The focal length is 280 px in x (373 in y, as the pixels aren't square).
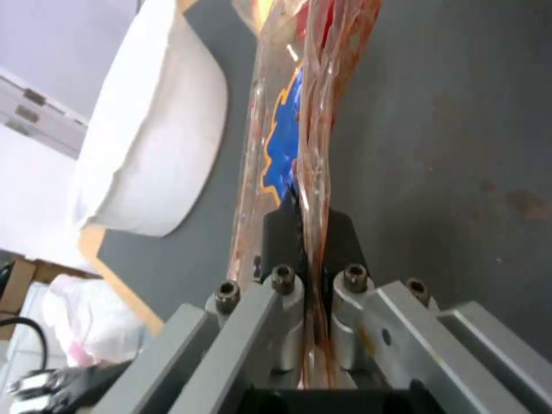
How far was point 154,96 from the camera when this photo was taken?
24.3cm

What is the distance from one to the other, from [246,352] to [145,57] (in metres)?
0.397

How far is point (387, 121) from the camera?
0.175 m

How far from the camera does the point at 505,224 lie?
4.89 inches

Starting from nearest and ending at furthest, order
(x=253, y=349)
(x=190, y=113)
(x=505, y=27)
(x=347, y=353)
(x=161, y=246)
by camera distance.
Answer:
(x=253, y=349)
(x=347, y=353)
(x=505, y=27)
(x=190, y=113)
(x=161, y=246)

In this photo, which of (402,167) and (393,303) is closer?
(393,303)

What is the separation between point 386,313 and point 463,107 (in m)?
0.118

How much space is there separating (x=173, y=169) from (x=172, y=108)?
0.047m

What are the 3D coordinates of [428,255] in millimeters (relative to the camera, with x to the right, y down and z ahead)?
(77, 19, 142)

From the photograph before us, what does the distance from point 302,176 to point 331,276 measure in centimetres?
3.2

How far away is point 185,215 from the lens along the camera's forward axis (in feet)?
1.001

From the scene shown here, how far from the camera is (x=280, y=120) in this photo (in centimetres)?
13.6

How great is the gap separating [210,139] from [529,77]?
0.814 feet

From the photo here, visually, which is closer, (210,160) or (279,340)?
(279,340)

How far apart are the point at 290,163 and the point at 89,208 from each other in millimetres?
325

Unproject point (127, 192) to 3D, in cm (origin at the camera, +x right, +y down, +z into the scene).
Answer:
(-15.1, -1.1, 28.1)

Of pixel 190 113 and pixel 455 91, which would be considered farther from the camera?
pixel 190 113

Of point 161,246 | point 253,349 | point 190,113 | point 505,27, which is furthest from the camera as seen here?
point 161,246

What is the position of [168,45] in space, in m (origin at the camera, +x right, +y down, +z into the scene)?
(-0.098, -0.109, 0.250)

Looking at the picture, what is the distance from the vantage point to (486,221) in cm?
12.9

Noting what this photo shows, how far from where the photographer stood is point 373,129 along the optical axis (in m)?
0.181

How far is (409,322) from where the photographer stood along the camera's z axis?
6.8 centimetres

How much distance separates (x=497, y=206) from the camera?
0.128 meters
